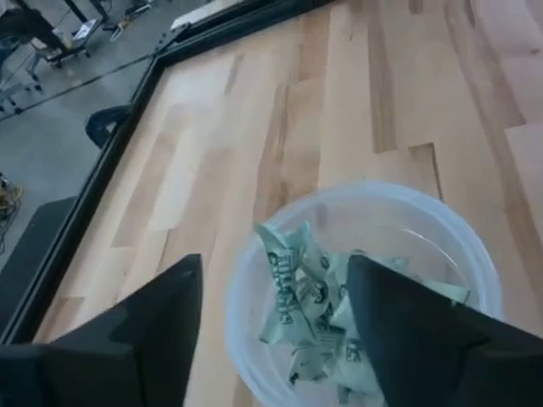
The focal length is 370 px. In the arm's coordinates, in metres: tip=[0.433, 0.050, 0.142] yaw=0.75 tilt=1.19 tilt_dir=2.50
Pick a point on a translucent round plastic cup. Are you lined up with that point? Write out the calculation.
Translucent round plastic cup: at (379, 218)
Going straight down, the gripper lands at: (339, 361)
Gap right in the image ≈ 0.035 m
Gap up in the image ≈ 0.052 m
Image right, in the arm's axes = (cos(yaw), sin(yaw)) = (cos(0.75), sin(0.75)) = (0.732, 0.682)
Image up, in the arm's axes = (-sin(yaw), cos(yaw)) = (-0.682, 0.732)
Move = gap right × image right + gap up × image up = 0.035 × (0.732, 0.682) + 0.052 × (-0.682, 0.732) = (-0.010, 0.062) m
Goal = tip + move = (0.433, 0.050) + (-0.010, 0.062) = (0.423, 0.112) m
Distance to move = √((-0.010)² + 0.062²) = 0.063 m
Lined up (within 0.02 m)? 0.063 ≥ 0.02, so no
